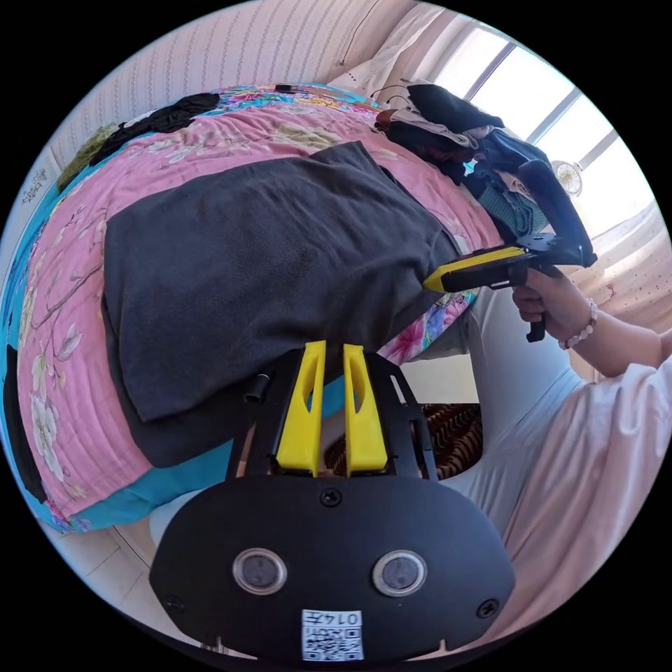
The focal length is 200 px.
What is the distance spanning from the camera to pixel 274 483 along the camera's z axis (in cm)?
4.8

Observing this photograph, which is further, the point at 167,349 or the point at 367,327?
the point at 367,327

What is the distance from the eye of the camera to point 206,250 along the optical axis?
160mm

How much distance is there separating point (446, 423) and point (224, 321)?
16.54 inches

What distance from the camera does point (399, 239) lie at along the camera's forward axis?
0.753 feet

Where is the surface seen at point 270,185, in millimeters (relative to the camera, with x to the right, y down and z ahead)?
(-93, -214, 206)

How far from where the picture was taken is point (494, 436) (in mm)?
205

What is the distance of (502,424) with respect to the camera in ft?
0.67

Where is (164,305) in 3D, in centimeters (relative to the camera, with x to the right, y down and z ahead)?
(-16.3, -3.5, 13.8)

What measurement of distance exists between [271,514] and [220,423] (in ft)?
0.46

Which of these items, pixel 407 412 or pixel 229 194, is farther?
pixel 229 194

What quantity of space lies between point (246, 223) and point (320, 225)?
0.09 meters

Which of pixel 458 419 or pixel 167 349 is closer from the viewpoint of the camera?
pixel 167 349

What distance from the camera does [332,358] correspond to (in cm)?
18.9

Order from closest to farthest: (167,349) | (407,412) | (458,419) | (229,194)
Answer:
(407,412) < (167,349) < (229,194) < (458,419)

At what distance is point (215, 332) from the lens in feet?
0.50

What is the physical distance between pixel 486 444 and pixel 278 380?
303 mm

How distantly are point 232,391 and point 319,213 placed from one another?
0.22m

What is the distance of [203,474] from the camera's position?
0.492 ft

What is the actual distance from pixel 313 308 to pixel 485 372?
0.32m

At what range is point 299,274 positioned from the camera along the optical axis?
18.4 cm

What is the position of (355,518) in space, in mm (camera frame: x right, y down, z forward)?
(5, 47, 40)

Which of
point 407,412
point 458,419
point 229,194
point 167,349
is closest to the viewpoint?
point 407,412
